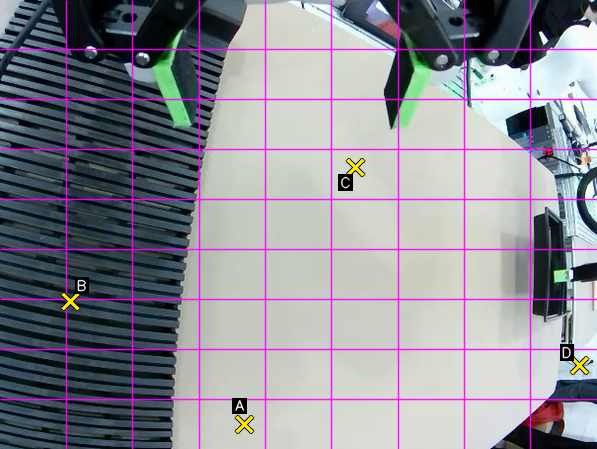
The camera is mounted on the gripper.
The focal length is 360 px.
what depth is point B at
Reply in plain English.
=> Close to 181 mm.
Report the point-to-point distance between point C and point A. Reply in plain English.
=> They're about 264 mm apart.
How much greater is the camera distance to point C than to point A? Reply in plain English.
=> 101 mm, approximately.
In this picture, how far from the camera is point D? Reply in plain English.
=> 2344 mm, roughly.
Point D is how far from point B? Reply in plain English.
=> I'd say 3714 mm.
